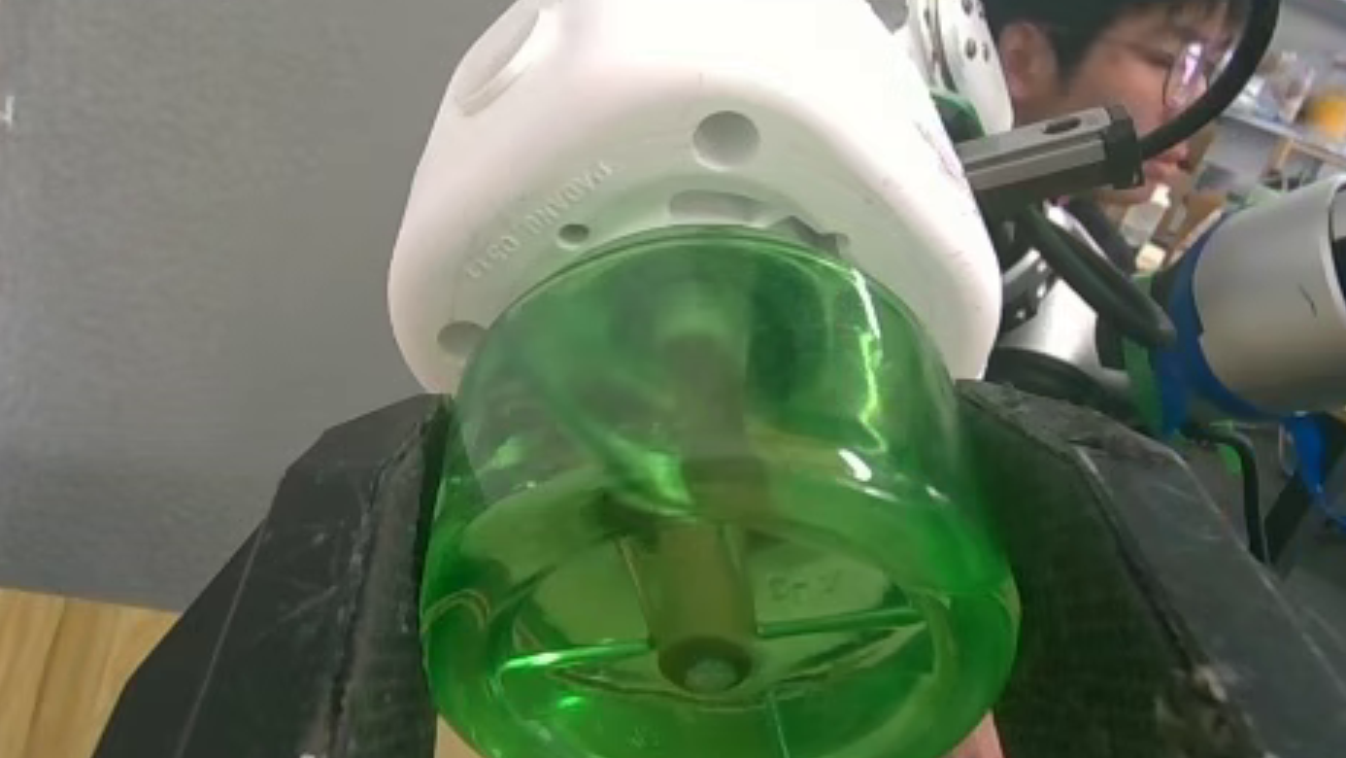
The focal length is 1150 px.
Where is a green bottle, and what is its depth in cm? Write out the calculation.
Position in the image: (715, 584)
Edges: (435, 524), (980, 524)
Apparent size = 980 - 435 = 545 px
Real size ≈ 3.8 cm
Depth = focal length × real size / apparent size = 1150 × 3.8 / 545 = 8.0 cm
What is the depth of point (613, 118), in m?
0.094
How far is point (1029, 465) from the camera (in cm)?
8.1
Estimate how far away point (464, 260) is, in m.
0.104
